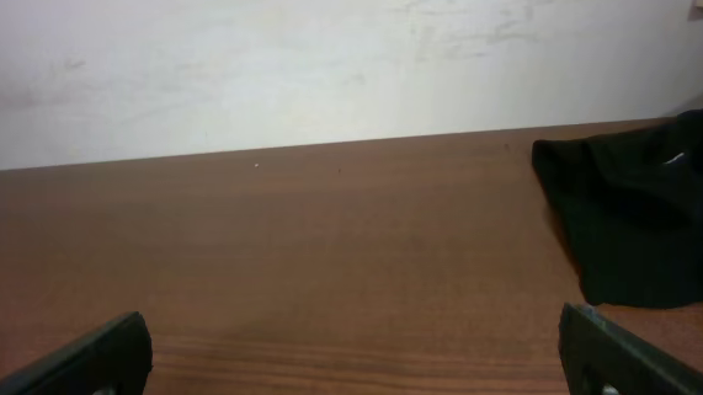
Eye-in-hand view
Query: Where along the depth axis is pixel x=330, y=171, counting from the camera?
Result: 54.3 centimetres.
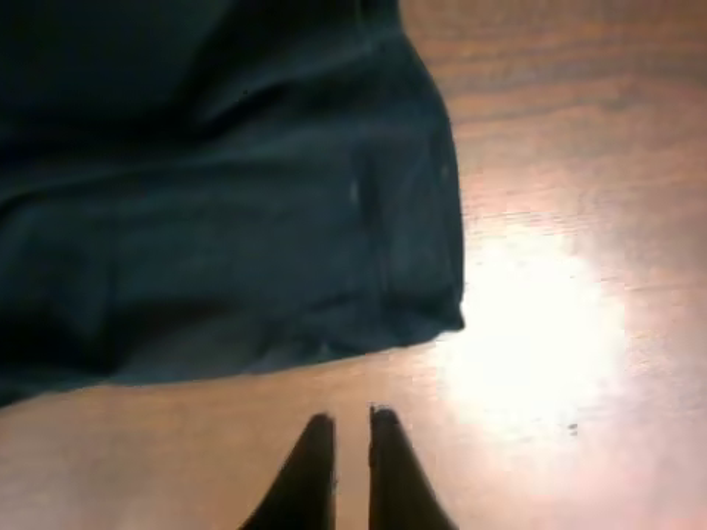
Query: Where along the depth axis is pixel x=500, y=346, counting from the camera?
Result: 19.6 centimetres.
